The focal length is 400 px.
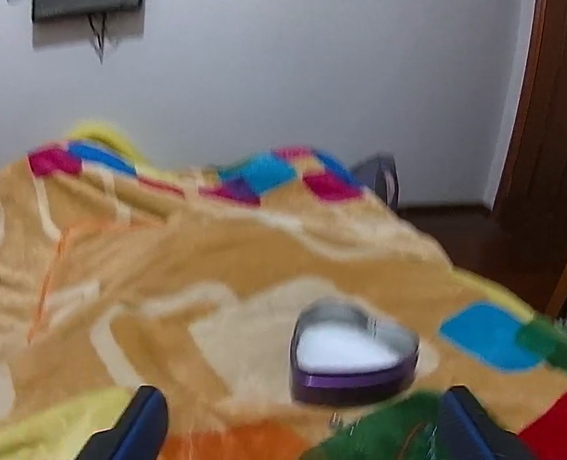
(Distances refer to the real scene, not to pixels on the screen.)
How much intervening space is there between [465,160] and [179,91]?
1.528 meters

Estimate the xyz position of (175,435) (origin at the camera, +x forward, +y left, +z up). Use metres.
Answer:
(0.210, 0.067, -0.121)

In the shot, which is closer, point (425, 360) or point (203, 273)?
point (425, 360)

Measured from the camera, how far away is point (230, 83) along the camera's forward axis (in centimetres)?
145.0

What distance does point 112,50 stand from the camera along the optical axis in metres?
1.237

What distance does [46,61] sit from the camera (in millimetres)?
1155

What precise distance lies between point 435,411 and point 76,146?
724 mm

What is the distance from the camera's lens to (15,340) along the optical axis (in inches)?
15.34

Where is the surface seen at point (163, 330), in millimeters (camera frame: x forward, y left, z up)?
(316, 102, -81)

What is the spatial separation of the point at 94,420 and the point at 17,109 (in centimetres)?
142.6

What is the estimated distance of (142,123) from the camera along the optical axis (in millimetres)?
1401

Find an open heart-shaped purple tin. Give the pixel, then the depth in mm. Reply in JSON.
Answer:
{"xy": [353, 355], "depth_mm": 288}

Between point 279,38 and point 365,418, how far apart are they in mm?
1473

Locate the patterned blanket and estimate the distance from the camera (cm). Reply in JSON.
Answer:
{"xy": [187, 283], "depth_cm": 37.5}

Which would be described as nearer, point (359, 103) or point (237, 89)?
point (237, 89)

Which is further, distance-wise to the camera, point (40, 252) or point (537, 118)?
point (537, 118)

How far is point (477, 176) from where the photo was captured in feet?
6.944

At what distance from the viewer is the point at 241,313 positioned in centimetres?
35.5

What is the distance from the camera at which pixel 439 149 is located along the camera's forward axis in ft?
6.338
